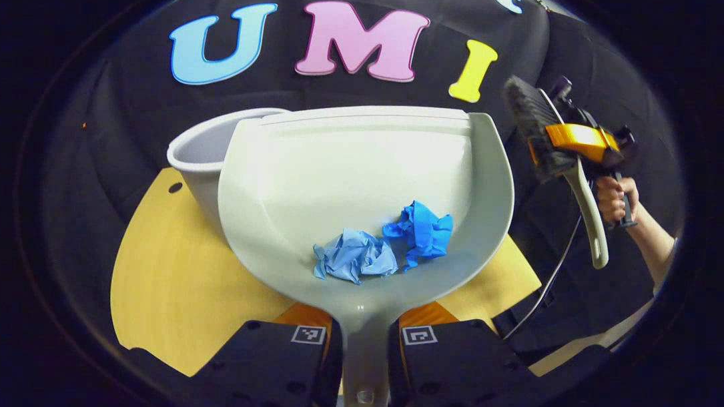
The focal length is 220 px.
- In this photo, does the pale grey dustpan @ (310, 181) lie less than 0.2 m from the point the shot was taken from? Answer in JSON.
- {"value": true}
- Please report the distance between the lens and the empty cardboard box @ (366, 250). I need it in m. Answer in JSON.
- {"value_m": null}
